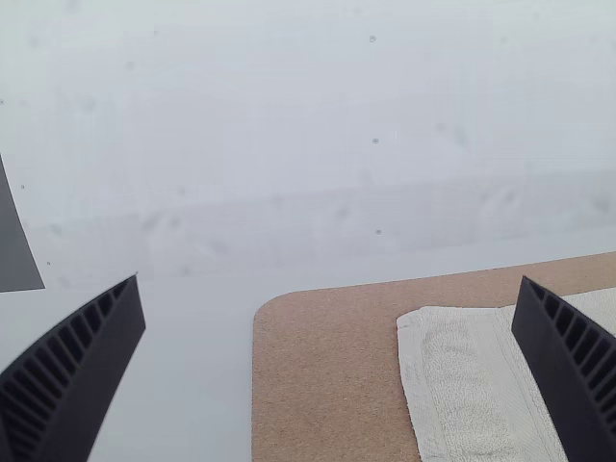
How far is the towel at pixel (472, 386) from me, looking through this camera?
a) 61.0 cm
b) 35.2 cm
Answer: b
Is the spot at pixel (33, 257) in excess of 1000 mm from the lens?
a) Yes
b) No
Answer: b
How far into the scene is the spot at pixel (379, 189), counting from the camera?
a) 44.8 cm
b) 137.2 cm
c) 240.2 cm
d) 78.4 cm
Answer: d
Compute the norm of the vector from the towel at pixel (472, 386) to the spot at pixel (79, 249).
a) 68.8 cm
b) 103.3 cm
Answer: a
